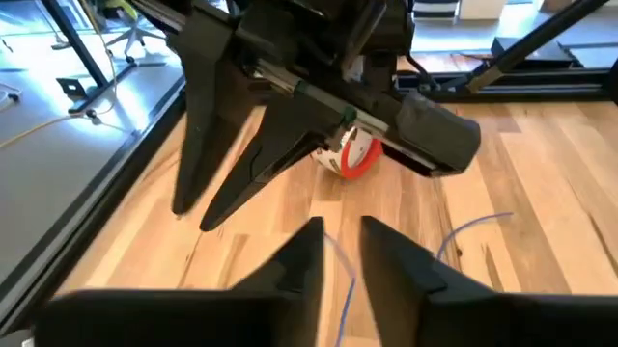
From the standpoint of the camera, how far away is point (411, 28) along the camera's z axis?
0.461m

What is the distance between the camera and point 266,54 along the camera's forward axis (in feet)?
0.450

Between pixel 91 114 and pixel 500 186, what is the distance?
104.02 inches

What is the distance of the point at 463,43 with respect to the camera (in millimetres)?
2270

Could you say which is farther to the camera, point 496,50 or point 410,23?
point 496,50

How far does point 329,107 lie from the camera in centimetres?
13.8

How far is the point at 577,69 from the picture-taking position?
1.669 feet

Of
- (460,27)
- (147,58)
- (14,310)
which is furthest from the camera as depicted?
(147,58)

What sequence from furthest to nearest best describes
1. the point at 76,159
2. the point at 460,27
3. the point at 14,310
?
the point at 460,27
the point at 76,159
the point at 14,310

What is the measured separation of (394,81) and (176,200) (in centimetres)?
47.3

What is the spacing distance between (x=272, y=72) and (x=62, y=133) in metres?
2.617

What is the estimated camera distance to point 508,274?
308mm

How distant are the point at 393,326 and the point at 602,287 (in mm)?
341

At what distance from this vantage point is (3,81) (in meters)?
2.813

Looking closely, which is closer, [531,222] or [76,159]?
[531,222]

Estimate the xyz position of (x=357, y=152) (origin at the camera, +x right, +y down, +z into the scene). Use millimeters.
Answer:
(58, -30, 392)

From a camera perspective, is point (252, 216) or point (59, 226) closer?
point (252, 216)

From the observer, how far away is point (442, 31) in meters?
2.458

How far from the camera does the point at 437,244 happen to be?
34.1 centimetres

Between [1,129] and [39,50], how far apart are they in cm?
152.8

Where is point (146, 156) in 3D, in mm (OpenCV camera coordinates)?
(-263, -31, 493)

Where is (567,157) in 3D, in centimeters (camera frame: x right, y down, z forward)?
(33.9, -2.5, 41.0)

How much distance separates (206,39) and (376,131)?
8.3 centimetres
